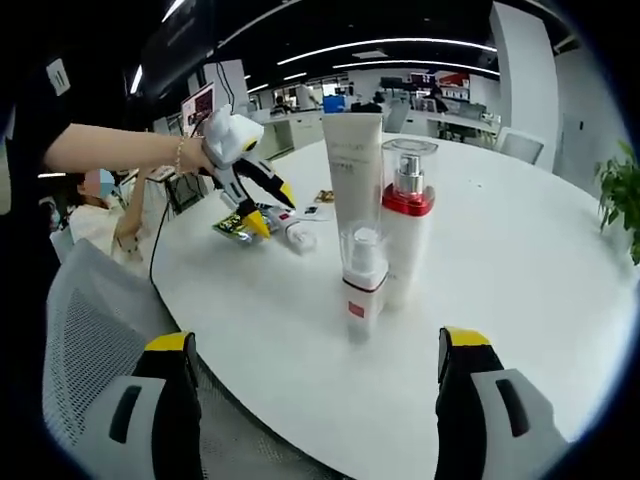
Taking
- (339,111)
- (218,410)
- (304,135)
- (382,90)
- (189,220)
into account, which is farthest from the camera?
(382,90)

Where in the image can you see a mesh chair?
[90, 330]

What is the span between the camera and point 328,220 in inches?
14.80

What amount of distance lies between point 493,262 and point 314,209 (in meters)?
0.33

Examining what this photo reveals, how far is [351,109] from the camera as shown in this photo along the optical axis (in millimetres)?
2417

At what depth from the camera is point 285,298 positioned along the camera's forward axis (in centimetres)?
25.2

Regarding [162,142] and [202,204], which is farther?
[202,204]

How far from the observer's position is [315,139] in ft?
8.93

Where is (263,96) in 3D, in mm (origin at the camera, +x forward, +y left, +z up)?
(4649, 1445, 3934)

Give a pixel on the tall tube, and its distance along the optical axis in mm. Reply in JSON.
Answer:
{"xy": [355, 165], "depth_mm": 161}

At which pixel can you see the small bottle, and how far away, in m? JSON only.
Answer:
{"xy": [362, 286], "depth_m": 0.145}

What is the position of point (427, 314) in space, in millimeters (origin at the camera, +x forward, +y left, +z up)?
(199, -121, -80)

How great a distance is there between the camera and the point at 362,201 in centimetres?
17.4

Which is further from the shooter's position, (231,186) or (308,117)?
(308,117)

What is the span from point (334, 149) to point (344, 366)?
19.7 centimetres

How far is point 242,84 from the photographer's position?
11.916ft

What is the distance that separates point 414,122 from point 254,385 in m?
2.42

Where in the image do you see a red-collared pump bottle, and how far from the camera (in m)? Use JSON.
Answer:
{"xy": [405, 225], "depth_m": 0.150}

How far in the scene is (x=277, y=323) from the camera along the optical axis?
22.4 cm

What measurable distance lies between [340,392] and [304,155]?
0.78 meters

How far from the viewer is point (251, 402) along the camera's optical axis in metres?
0.15
